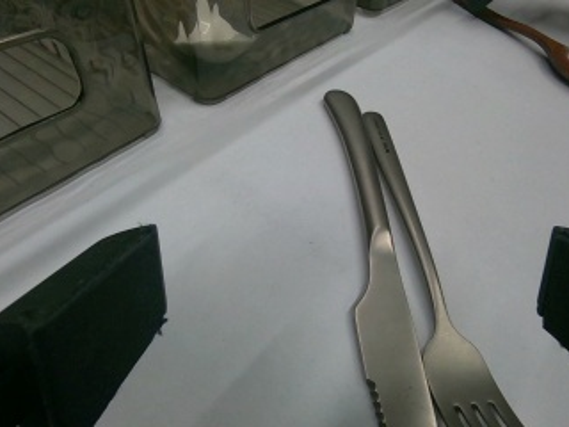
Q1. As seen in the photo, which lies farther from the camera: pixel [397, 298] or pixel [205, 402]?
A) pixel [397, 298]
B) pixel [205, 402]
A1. A) pixel [397, 298]

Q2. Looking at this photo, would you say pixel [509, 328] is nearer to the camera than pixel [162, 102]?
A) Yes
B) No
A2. A) Yes

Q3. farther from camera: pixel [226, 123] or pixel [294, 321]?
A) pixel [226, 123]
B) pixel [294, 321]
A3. A) pixel [226, 123]

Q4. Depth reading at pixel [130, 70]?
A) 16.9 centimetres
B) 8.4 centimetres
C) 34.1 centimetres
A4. A) 16.9 centimetres

